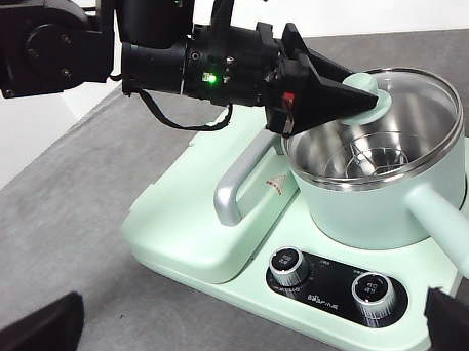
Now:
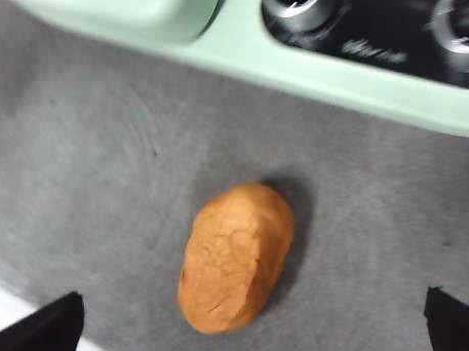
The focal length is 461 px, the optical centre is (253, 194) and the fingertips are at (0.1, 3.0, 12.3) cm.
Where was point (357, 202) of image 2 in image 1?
out of view
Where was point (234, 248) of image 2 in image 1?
out of view
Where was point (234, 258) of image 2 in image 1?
out of view
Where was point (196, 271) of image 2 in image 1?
out of view
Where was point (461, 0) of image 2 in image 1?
[365, 279]
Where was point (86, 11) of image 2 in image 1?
[169, 257]
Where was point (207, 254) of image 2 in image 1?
out of view
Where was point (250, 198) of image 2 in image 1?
out of view
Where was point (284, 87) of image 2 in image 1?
[274, 317]
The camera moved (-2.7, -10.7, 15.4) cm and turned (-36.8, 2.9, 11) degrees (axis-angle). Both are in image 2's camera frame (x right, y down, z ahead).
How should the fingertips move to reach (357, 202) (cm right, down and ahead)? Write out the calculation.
Same point in image 1: out of view, so can't triangulate
Depth by eye ≈ 27.4 cm
Right of the camera = (x − centre x) × depth ÷ focal length = (357 − 253) × 27.4 ÷ 461 = 6.2 cm
Down from the camera = (y − centre y) × depth ÷ focal length = (202 − 194) × 27.4 ÷ 461 = 0.5 cm
Offset = (right, down, depth) − fingertips = (6.2, 0.5, 27.4) − (0.1, 3.0, 12.3) = (6.1, -2.5, 15.1) cm
Between the fingers? no
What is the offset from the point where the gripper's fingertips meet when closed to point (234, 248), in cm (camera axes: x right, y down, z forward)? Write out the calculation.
Same point in image 1: out of view, so can't triangulate
Depth by eye ≈ 25.1 cm
Right of the camera = (x − centre x) × depth ÷ focal length = (234 − 253) × 25.1 ÷ 461 = -1.0 cm
Down from the camera = (y − centre y) × depth ÷ focal length = (248 − 194) × 25.1 ÷ 461 = 2.9 cm
Offset = (right, down, depth) − fingertips = (-1.0, 2.9, 25.1) − (0.1, 3.0, 12.3) = (-1.1, -0.1, 12.8) cm
Between the fingers? no
